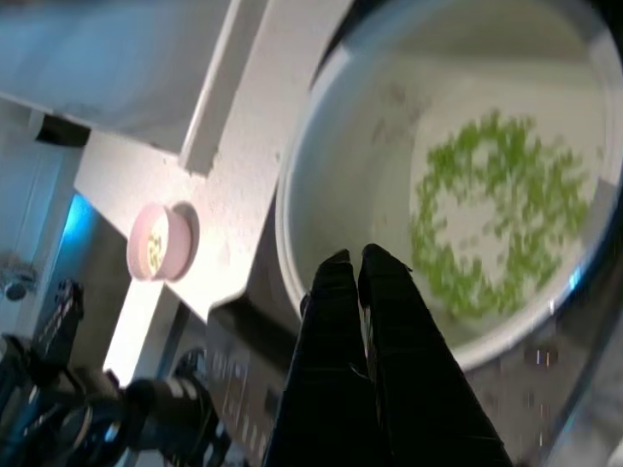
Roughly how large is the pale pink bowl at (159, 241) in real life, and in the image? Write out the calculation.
True span ≈ 11.1 cm
Opposite edges: (154, 279), (165, 207)
Span in the image = √((165 - 154)² + (279 - 207)²) = 73 px
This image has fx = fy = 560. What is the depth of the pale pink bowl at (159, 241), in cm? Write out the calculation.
Depth = focal length · true span / span in the image = 560 · 11.1 / 73 = 85.2 cm
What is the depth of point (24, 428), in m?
0.534
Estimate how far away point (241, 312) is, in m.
0.412
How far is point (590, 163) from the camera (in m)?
0.354
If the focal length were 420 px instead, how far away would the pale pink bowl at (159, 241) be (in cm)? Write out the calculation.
Depth = focal length · true span / span in the image = 420 · 11.1 / 73 = 63.9 cm
